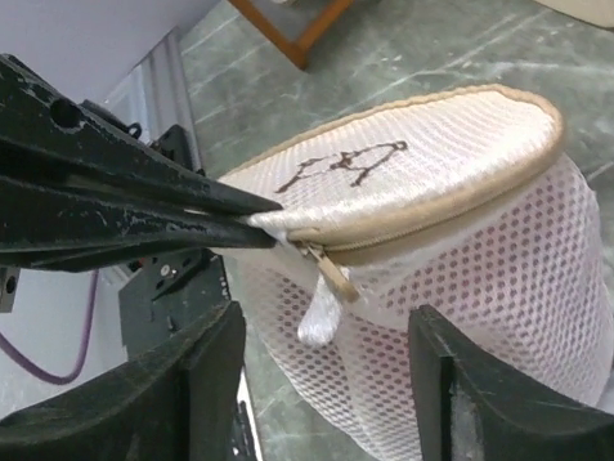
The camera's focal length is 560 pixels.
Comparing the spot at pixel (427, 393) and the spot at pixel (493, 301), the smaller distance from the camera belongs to the spot at pixel (427, 393).
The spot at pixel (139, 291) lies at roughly 21 inches from the camera.
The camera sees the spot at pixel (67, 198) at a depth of 6 inches.
